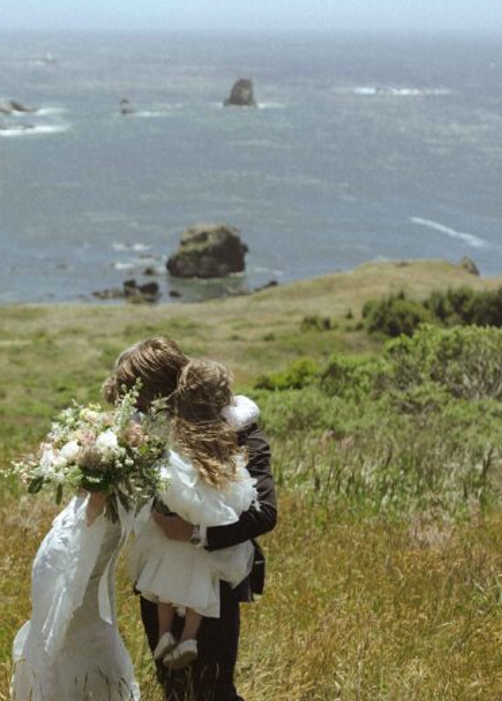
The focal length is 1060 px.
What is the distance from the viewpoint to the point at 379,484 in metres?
8.64

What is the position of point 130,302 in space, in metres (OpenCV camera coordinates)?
(-7.09, -2.80, 61.59)

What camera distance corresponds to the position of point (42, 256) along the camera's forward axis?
238 feet

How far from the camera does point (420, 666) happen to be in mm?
4776

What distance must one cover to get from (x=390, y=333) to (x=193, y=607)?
36547 mm

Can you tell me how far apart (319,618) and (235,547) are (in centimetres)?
139

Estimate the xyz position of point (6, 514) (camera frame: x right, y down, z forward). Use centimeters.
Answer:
(-187, 125, 793)

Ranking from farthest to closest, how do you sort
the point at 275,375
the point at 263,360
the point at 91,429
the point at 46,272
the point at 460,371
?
the point at 46,272 → the point at 263,360 → the point at 275,375 → the point at 460,371 → the point at 91,429

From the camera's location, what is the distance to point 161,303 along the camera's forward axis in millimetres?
61402

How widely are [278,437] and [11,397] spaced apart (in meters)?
21.9

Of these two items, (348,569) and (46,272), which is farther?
(46,272)

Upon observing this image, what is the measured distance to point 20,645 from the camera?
14.1 ft

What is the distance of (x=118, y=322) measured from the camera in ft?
163

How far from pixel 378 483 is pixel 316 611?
3062 millimetres

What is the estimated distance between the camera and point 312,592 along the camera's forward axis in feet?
19.7

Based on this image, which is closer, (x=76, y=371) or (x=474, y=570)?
(x=474, y=570)

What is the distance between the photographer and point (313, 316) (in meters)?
45.1

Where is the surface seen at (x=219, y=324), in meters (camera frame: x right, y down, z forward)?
(-1.42, -1.16, 46.82)

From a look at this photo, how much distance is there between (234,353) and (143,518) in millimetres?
34179

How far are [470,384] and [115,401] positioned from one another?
35.9 feet

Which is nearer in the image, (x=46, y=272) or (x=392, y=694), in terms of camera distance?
(x=392, y=694)

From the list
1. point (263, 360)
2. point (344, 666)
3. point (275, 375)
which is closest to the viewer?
point (344, 666)

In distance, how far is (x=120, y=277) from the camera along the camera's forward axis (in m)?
68.1
